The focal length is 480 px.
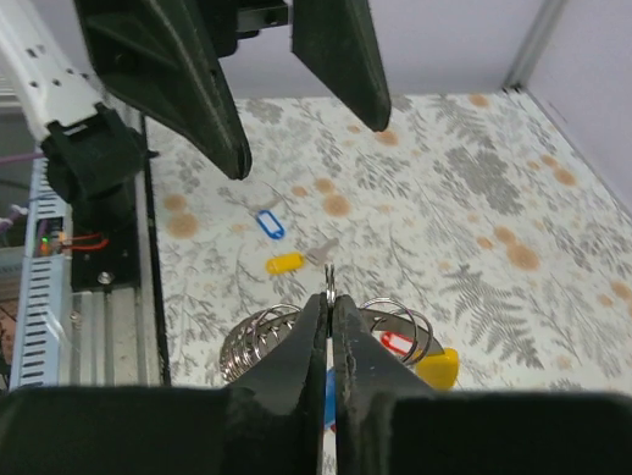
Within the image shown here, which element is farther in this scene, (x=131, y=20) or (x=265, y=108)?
(x=265, y=108)

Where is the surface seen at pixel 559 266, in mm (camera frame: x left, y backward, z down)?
(-334, -639, 40)

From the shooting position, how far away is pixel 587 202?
738 millimetres

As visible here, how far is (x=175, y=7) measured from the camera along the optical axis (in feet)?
0.454

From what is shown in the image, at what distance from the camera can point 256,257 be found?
576 mm

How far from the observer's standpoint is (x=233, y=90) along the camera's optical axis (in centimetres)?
82.8

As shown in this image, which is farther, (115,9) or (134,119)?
(134,119)

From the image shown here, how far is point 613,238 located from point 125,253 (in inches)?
26.57

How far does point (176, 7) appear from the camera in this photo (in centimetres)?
13.8

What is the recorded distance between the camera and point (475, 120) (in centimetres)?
83.0

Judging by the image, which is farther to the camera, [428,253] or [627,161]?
[627,161]

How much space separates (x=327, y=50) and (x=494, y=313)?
0.476m

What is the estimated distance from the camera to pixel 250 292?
544mm

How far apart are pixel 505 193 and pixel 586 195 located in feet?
0.477

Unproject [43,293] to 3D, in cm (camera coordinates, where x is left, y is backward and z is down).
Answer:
(28.5, -50.6, 5.9)

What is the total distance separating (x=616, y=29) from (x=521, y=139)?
218 millimetres

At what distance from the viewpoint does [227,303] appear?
530 millimetres

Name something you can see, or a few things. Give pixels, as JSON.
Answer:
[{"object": "red tag", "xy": [394, 342]}]
